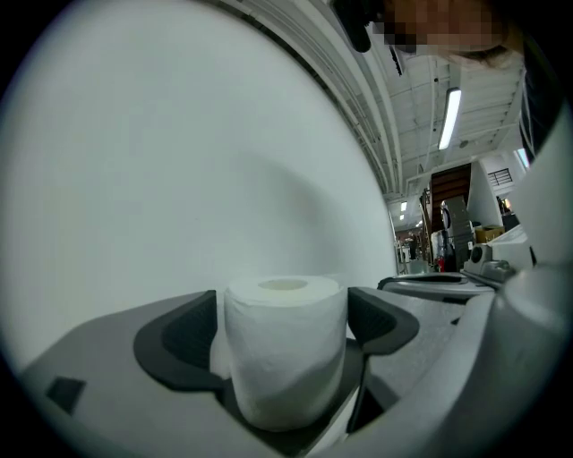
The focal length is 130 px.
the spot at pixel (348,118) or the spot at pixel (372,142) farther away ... the spot at pixel (372,142)
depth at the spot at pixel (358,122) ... 44.6 inches
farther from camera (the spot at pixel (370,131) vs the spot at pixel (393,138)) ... the spot at pixel (393,138)
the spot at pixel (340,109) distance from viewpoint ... 40.6 inches
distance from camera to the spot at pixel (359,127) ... 46.6 inches
